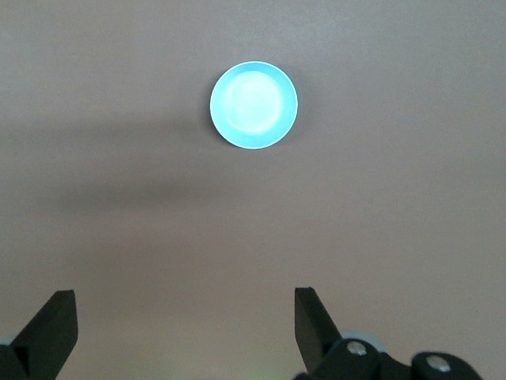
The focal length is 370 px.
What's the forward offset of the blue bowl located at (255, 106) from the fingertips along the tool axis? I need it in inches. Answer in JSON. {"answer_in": 15.5}
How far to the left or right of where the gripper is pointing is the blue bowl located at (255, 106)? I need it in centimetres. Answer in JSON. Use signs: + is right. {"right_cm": 8.1}
